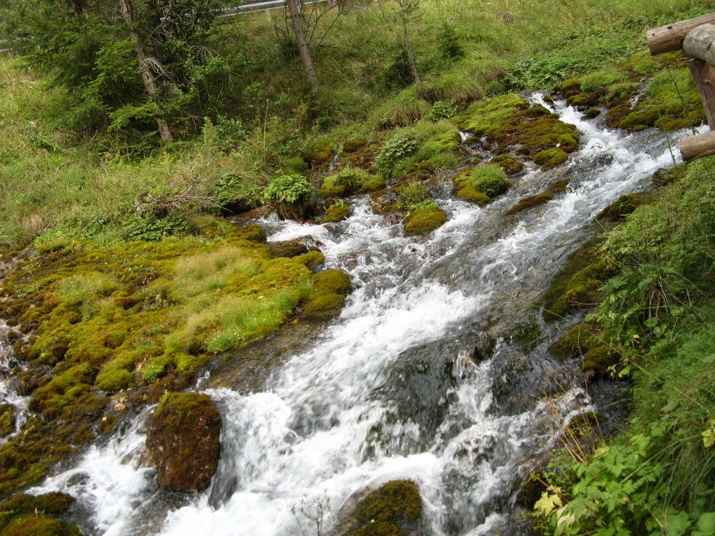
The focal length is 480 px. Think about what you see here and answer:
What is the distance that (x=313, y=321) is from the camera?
25.0ft

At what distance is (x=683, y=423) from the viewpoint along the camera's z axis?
2.84 metres

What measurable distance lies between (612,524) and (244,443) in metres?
3.87

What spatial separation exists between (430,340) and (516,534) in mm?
2829

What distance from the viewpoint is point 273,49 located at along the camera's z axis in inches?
757

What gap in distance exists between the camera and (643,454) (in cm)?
292

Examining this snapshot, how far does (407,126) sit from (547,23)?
382 inches

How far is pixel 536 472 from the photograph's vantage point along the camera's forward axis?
3.88m

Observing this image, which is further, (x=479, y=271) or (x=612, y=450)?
(x=479, y=271)

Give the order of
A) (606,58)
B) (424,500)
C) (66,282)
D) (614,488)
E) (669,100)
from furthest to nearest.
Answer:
(606,58) > (669,100) > (66,282) > (424,500) > (614,488)

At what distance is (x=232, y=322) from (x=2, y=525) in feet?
12.1

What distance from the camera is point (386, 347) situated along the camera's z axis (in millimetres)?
6383

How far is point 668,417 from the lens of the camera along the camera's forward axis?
2.96 metres

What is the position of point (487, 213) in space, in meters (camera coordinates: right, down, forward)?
(2.63, -1.10, 9.75)

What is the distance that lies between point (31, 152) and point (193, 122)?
490 cm

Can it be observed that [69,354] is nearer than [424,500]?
No

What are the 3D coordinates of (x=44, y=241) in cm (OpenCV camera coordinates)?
(-721, -60, 1107)

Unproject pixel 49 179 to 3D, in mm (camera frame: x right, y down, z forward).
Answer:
(-8538, -2466, 13320)

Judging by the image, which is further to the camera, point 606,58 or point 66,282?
point 606,58

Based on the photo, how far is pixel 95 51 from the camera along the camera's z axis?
1411 centimetres

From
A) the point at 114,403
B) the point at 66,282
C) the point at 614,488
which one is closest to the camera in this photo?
the point at 614,488

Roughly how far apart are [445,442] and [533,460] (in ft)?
3.06

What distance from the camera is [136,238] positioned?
1084 centimetres
